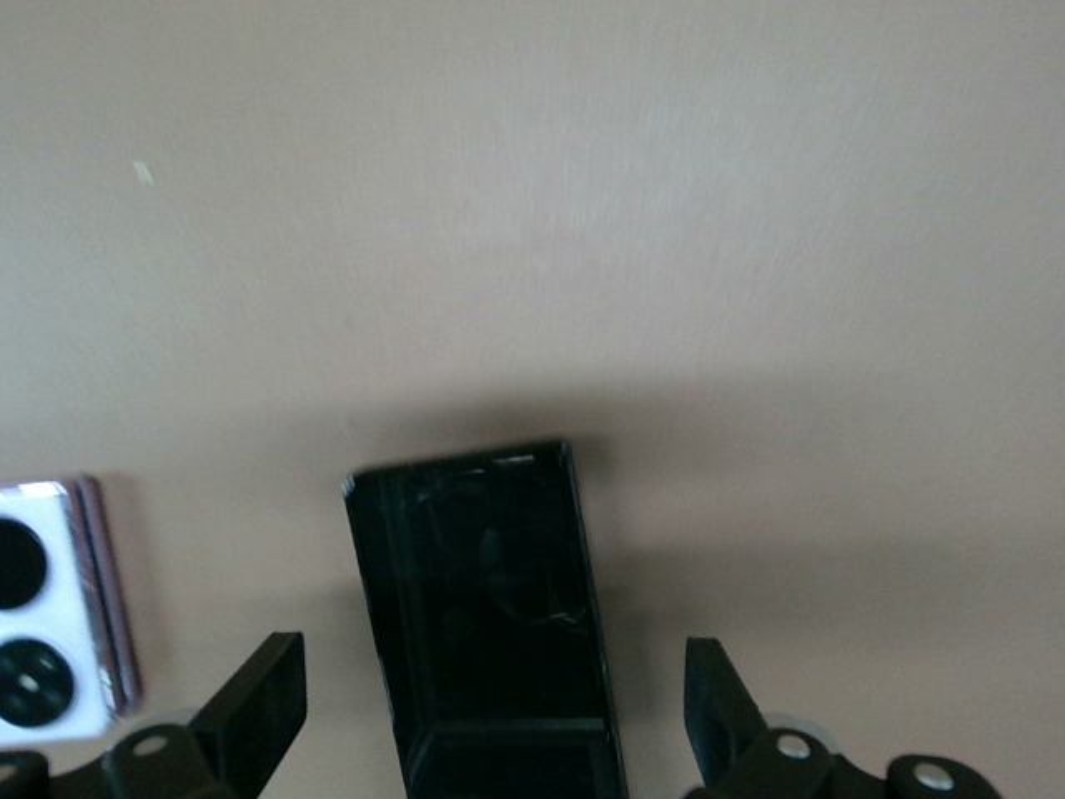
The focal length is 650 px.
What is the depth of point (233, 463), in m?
0.210
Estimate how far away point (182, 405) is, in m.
0.209
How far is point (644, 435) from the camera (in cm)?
19.9
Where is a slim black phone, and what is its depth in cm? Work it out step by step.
Location: (475, 566)
Opposite edges: (379, 654), (599, 616)
Apparent size = √((599 - 379)² + (654 - 616)²) = 223 px
Physical size ≈ 6.9 cm
Distance = focal length · physical size / apparent size = 650 · 6.9 / 223 = 20.1 cm
